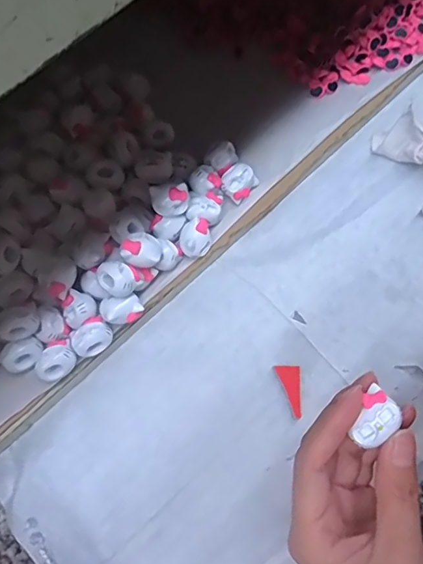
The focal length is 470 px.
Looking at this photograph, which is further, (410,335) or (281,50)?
(281,50)

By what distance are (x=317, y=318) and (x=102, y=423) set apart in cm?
16.1

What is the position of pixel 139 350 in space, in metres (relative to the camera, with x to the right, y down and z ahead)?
(-0.050, 0.048, 0.333)

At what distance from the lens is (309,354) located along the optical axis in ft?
1.033

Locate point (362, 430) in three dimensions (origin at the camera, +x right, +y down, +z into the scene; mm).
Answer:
(68, 67, 209)

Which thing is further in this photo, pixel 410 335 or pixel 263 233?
pixel 263 233

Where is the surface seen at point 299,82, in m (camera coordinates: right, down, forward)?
(0.072, -0.162, 0.385)

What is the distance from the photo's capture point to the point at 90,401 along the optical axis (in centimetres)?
32.4

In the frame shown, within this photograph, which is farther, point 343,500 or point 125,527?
point 125,527

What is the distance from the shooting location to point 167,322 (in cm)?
33.9

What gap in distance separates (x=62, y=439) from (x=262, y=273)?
0.175 meters

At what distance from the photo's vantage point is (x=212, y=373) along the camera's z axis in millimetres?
319

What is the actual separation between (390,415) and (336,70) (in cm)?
28.8

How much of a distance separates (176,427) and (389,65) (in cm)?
32.3

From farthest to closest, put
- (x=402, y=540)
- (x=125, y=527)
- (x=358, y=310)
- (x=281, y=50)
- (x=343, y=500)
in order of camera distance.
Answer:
(x=281, y=50)
(x=358, y=310)
(x=125, y=527)
(x=343, y=500)
(x=402, y=540)

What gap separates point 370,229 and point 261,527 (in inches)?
8.45

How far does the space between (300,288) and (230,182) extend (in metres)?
0.091

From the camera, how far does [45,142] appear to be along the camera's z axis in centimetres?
35.5

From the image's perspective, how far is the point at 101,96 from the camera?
0.384m

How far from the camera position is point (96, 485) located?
0.306 meters

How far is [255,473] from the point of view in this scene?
0.294 meters

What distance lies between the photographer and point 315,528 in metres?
0.203

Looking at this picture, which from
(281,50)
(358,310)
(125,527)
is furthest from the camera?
(281,50)
